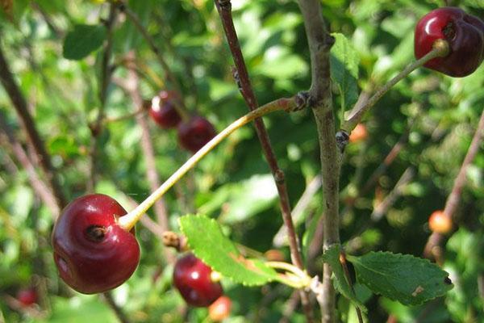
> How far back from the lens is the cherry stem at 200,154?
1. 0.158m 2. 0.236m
1
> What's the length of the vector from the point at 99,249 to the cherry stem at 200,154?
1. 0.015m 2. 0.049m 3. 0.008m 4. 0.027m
4
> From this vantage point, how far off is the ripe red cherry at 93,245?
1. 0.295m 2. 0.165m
2
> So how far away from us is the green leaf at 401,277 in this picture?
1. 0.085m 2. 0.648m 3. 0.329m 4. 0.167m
4
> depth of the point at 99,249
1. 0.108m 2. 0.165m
2
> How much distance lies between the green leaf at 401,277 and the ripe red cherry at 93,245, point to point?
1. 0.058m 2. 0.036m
1
